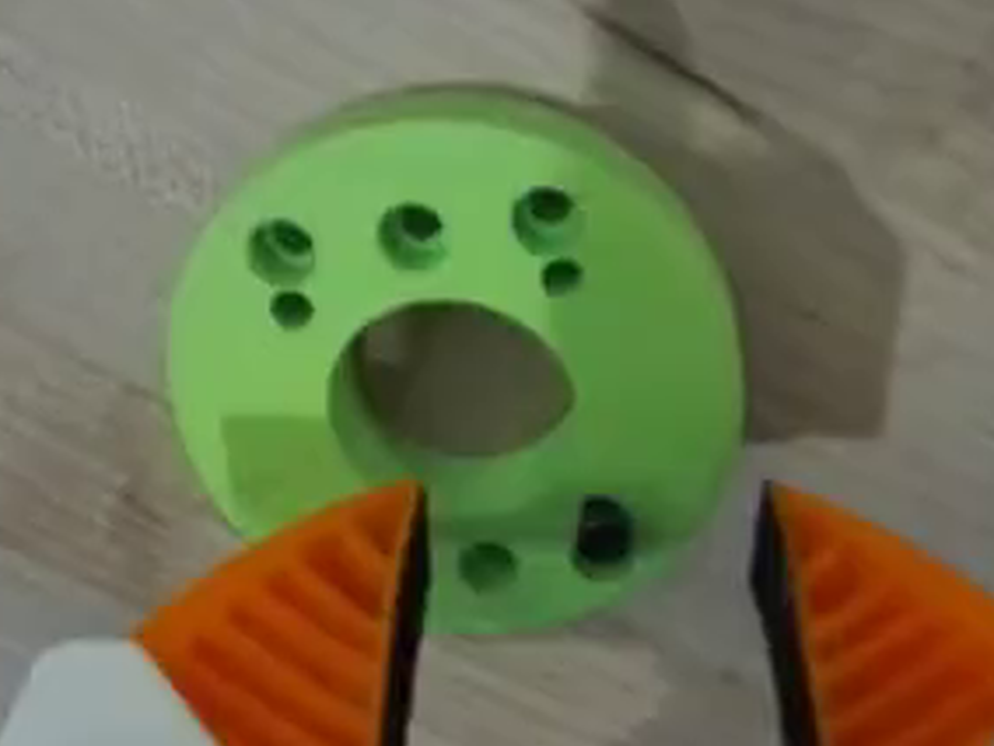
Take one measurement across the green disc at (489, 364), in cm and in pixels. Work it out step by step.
Actual span ≈ 8.7 cm
Edges: (210, 225), (724, 482)
Span in the image = √((724 − 210)² + (482 − 225)²) = 575 px
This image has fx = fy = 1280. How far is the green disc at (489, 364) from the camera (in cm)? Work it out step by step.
Depth = focal length × actual span ÷ span in the image = 1280 × 8.7 ÷ 575 = 19.4 cm
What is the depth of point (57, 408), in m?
0.222
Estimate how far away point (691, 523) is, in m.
0.208
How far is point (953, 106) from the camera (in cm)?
19.0
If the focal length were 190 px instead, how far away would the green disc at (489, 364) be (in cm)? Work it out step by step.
Depth = focal length × actual span ÷ span in the image = 190 × 8.7 ÷ 575 = 2.9 cm
